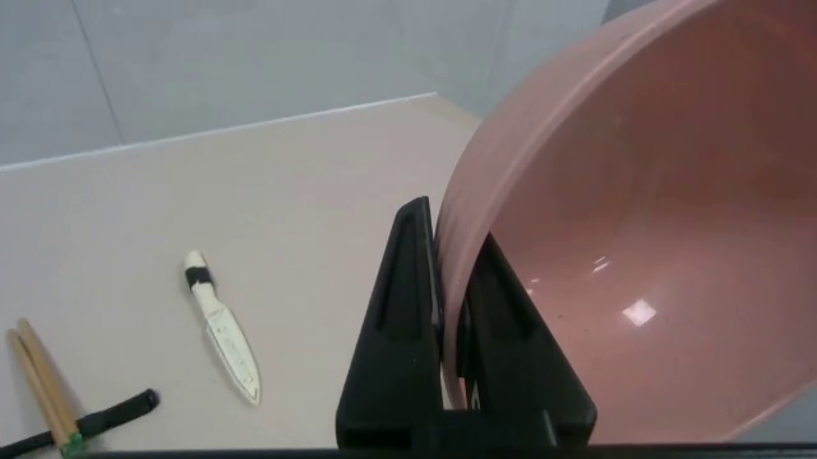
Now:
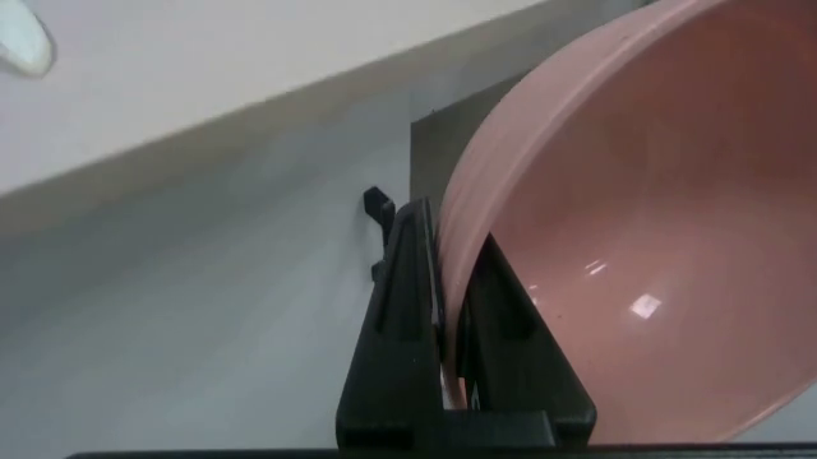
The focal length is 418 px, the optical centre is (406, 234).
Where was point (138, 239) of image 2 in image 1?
out of view
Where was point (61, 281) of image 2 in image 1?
out of view
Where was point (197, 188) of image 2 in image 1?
out of view
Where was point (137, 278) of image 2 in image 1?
out of view
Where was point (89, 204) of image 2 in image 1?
out of view
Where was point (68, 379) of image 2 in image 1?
out of view
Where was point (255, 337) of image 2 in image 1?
out of view
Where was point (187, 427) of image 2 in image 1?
out of view
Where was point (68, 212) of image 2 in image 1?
out of view
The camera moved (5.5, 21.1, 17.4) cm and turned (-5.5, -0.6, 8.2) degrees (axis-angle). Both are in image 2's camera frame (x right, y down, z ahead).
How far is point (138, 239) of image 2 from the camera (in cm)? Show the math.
In image 1: out of view, so can't triangulate
Depth by eye ~ 19.3 cm
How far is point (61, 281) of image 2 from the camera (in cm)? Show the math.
In image 1: out of view, so can't triangulate
Depth by eye ~ 18.0 cm
